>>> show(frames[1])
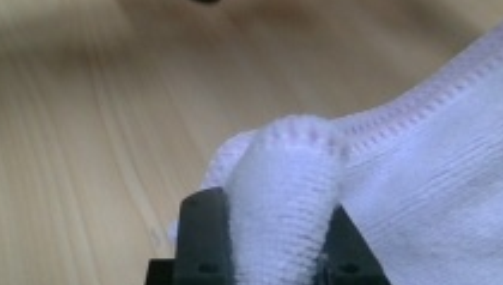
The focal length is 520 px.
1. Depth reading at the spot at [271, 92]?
about 19.2 centimetres
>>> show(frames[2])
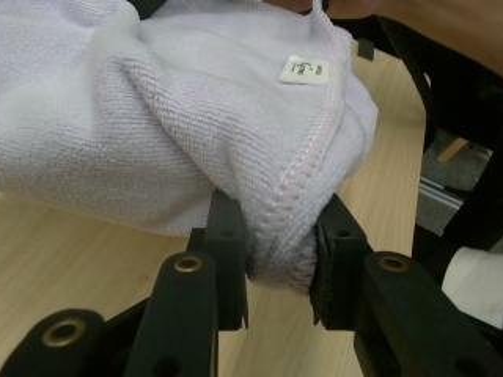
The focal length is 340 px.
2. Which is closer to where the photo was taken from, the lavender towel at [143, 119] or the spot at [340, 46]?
the lavender towel at [143, 119]
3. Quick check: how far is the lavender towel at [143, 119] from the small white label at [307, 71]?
about 6.3 centimetres
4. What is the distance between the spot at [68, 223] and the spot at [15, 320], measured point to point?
about 5.8 centimetres
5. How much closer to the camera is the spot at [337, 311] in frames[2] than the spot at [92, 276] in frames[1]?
7.2 centimetres
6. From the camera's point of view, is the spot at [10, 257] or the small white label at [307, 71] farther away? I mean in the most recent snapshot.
the spot at [10, 257]
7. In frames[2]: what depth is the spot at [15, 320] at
about 16.4 centimetres
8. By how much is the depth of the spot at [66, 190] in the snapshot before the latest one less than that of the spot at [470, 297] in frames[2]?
11.7 centimetres
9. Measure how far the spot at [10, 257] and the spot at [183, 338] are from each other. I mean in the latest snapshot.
about 17.8 centimetres
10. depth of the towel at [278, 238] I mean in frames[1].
about 8.7 centimetres
